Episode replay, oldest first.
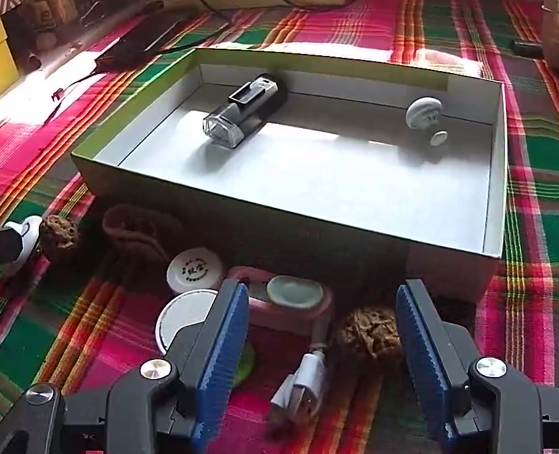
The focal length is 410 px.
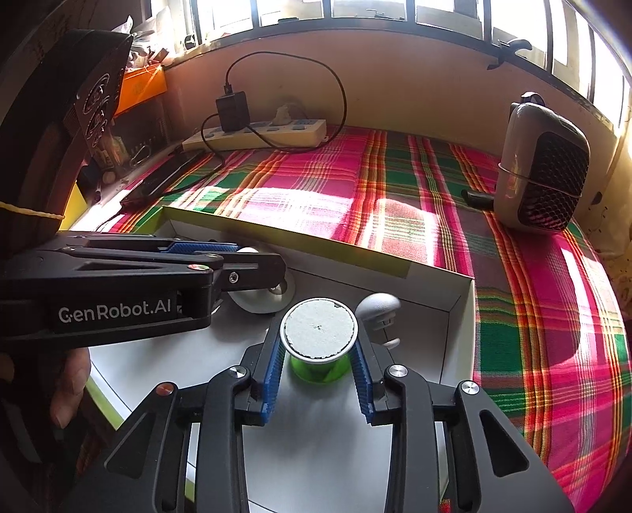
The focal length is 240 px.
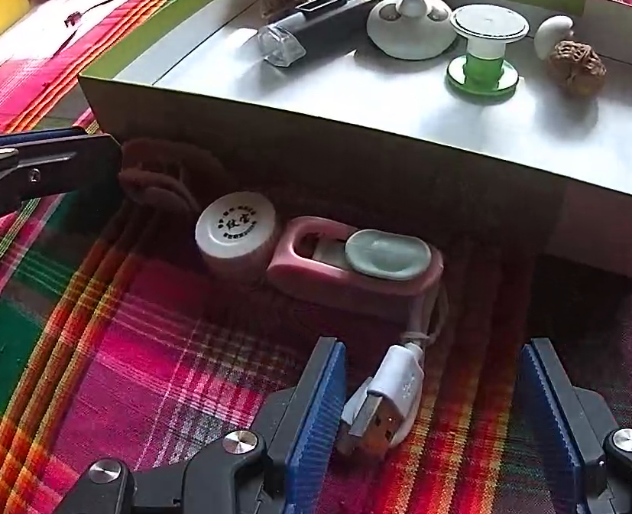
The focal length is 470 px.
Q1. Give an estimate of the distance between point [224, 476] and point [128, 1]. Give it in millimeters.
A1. 383

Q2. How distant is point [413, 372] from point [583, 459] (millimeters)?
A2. 51

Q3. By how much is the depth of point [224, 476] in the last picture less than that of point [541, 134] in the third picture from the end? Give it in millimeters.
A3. 163

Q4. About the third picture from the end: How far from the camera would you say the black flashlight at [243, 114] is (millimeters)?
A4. 259

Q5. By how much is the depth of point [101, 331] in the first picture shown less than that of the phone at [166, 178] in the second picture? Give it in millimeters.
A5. 92

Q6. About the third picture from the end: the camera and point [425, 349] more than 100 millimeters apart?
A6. no

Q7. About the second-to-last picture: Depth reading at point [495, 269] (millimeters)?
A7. 158

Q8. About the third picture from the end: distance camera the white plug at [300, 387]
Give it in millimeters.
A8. 142

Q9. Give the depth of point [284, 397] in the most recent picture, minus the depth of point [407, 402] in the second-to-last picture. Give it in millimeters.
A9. 35

